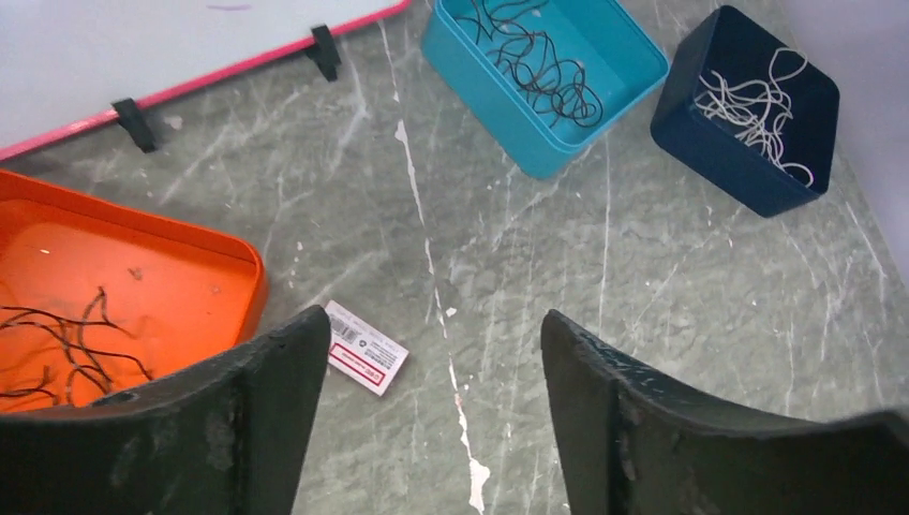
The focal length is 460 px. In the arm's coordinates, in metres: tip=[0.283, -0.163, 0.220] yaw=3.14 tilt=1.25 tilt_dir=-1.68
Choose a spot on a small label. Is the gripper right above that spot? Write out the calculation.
Small label: pixel (368, 356)
Where the gripper would land: (357, 374)
Gap right in the image ~ 0.006 m
Gap up in the image ~ 0.013 m
Image right, in the arm's axes = (cos(yaw), sin(yaw)) = (cos(3.14), sin(3.14)) = (-1.000, 0.002)
Image up, in the arm's axes = (-sin(yaw), cos(yaw)) = (-0.002, -1.000)
Move = gap right * image right + gap up * image up = 0.006 * (-1.000, 0.002) + 0.013 * (-0.002, -1.000) = (-0.006, -0.013) m
Goal = tip + move = (0.283, -0.163) + (-0.006, -0.013) = (0.277, -0.176) m
Length of the move = sqrt((-0.006)**2 + (-0.013)**2) = 0.014 m
Lined up (within 0.02 m)? 0.014 < 0.02, so yes
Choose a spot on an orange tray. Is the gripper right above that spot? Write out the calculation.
Orange tray: pixel (178, 274)
Where the gripper would land: (357, 374)
Gap right in the image ~ -0.128 m
Gap up in the image ~ 0.064 m
Image right, in the arm's axes = (cos(yaw), sin(yaw)) = (cos(3.14), sin(3.14)) = (-1.000, 0.002)
Image up, in the arm's axes = (-sin(yaw), cos(yaw)) = (-0.002, -1.000)
Move = gap right * image right + gap up * image up = -0.128 * (-1.000, 0.002) + 0.064 * (-0.002, -1.000) = (0.128, -0.064) m
Goal = tip + move = (0.283, -0.163) + (0.128, -0.064) = (0.411, -0.227) m
Length of the move = sqrt(0.128**2 + (-0.064)**2) = 0.143 m
Lined up (within 0.02 m)? 0.143 >= 0.02, so no
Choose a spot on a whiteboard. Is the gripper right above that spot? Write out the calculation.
Whiteboard: pixel (92, 53)
Where the gripper would land: (357, 374)
Gap right in the image ~ -0.193 m
Gap up in the image ~ 0.193 m
Image right, in the arm's axes = (cos(yaw), sin(yaw)) = (cos(3.14), sin(3.14)) = (-1.000, 0.002)
Image up, in the arm's axes = (-sin(yaw), cos(yaw)) = (-0.002, -1.000)
Move = gap right * image right + gap up * image up = -0.193 * (-1.000, 0.002) + 0.193 * (-0.002, -1.000) = (0.193, -0.193) m
Goal = tip + move = (0.283, -0.163) + (0.193, -0.193) = (0.476, -0.356) m
Length of the move = sqrt(0.193**2 + (-0.193)**2) = 0.273 m
Lined up (within 0.02 m)? 0.273 >= 0.02, so no
